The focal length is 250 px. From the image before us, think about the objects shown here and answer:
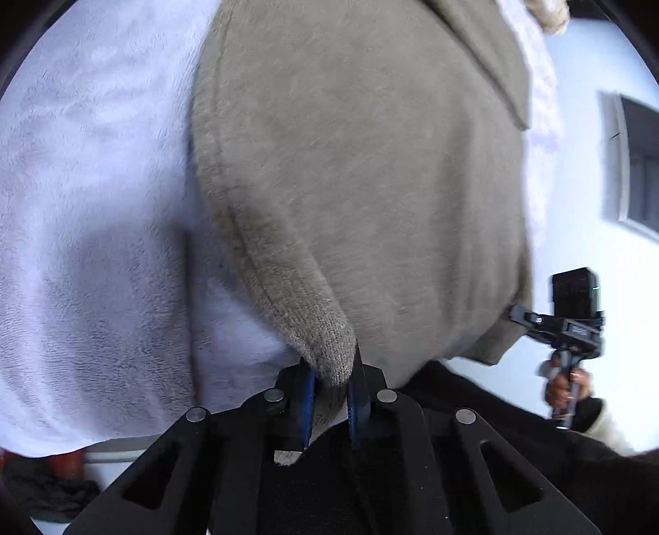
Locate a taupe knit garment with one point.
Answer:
(371, 165)

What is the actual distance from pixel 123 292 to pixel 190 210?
44mm

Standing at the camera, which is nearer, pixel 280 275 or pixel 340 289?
pixel 280 275

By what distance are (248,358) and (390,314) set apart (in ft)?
0.27

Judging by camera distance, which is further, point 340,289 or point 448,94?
point 448,94

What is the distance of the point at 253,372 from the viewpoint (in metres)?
0.12

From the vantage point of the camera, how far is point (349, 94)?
111 millimetres

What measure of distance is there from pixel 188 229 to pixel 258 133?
5.0 cm

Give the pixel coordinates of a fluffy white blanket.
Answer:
[91, 205]

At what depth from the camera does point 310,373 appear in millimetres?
90

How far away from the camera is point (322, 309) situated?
9.3 cm

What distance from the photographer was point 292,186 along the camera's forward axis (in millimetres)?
107

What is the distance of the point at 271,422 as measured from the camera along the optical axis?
2.60 inches

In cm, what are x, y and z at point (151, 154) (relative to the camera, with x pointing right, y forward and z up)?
(-7.0, 7.1, 4.9)

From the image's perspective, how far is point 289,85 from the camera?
3.75 inches

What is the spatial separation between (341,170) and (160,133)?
0.09 metres

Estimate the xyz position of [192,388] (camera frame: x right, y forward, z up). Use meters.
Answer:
(-0.067, 0.101, -0.053)

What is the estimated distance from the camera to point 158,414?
9.1 cm
